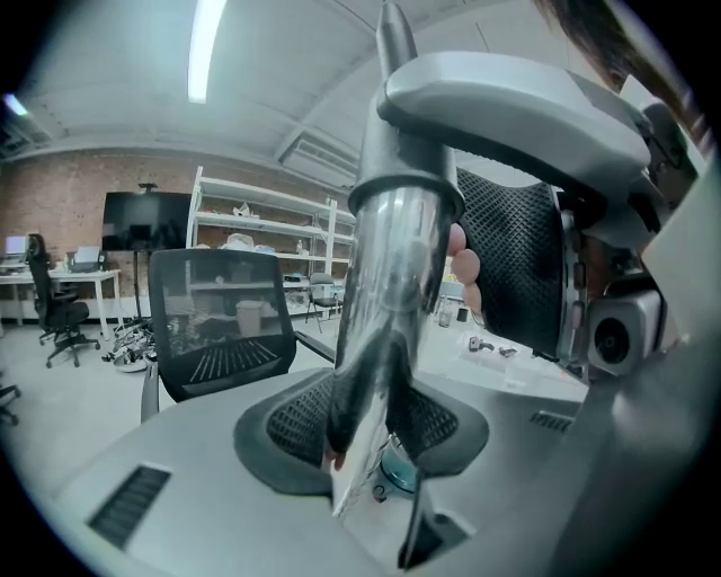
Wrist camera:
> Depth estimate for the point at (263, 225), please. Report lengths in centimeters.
about 235.1 centimeters
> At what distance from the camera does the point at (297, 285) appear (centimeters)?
about 259.0 centimeters
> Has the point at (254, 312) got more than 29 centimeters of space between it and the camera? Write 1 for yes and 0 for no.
1
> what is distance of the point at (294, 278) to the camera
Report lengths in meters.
about 2.678 meters
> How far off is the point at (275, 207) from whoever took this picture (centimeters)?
about 275.6 centimeters
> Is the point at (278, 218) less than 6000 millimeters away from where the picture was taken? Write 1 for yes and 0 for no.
1
